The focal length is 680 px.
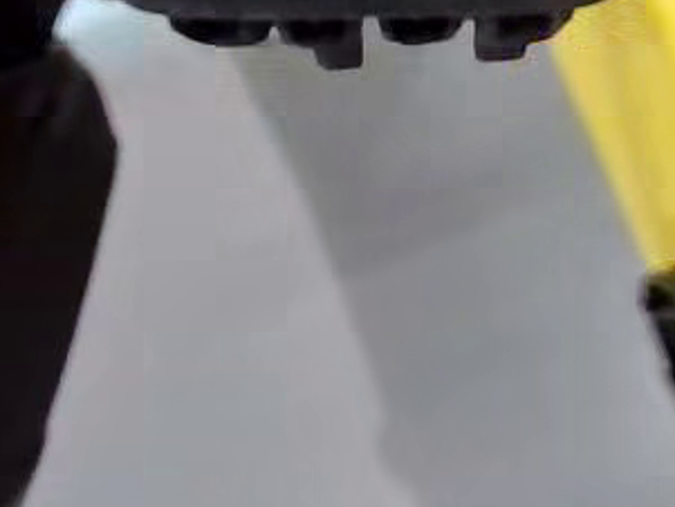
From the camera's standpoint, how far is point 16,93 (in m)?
0.06

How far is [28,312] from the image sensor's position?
0.219ft

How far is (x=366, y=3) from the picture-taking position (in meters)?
0.08

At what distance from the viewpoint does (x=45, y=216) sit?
64 mm
